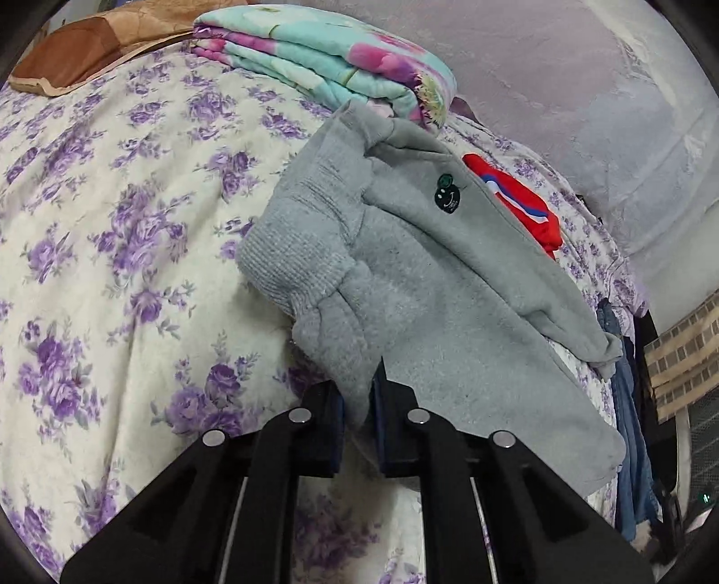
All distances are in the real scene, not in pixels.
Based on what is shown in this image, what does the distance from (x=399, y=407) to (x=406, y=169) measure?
0.783ft

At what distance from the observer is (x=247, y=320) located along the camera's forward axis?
13.7cm

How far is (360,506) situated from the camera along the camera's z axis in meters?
0.11

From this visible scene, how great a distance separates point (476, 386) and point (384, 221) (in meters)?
0.14

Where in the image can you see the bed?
(89, 225)

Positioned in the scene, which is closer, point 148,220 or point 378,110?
point 148,220

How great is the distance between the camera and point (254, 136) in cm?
20.8

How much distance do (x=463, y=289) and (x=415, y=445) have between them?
0.587 feet

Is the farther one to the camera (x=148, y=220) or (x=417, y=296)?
(x=417, y=296)

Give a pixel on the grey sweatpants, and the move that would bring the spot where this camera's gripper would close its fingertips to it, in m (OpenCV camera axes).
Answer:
[431, 288], offset (0.054, -0.040, 0.066)

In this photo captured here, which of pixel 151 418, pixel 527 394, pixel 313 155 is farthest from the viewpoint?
pixel 527 394

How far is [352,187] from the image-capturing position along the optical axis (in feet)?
0.58

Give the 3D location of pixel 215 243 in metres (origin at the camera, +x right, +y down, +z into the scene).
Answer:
(-0.086, -0.032, 0.150)

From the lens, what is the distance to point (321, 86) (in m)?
0.29

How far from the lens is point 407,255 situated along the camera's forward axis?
0.19 metres

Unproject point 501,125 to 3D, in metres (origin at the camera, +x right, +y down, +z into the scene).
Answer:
(0.389, -0.460, 0.566)

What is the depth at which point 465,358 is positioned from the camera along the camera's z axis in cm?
20.0

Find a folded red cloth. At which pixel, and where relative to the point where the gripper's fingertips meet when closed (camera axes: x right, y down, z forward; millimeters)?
(521, 202), offset (314, -212, 310)

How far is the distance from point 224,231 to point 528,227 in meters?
0.45

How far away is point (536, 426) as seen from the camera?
21.2 centimetres

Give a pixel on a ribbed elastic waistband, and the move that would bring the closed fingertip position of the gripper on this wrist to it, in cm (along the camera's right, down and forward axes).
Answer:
(291, 265), offset (-2.7, -4.7, -1.6)
